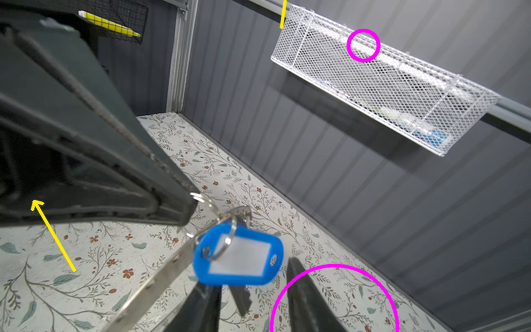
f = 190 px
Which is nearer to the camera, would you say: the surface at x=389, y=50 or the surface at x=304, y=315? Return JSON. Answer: {"result": "surface at x=304, y=315"}
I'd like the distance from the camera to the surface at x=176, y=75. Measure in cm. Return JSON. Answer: {"result_cm": 75.5}
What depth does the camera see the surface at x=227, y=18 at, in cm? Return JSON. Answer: {"result_cm": 60.3}
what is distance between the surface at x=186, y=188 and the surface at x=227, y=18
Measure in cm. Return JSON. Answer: {"result_cm": 69.3}
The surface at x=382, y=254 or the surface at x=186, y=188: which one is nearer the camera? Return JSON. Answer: {"result": "surface at x=186, y=188"}
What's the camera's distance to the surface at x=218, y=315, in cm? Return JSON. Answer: {"result_cm": 6.9}
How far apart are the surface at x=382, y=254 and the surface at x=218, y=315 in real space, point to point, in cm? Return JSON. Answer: {"result_cm": 65.8}
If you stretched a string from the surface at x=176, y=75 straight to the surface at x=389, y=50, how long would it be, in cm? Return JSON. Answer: {"result_cm": 71.1}
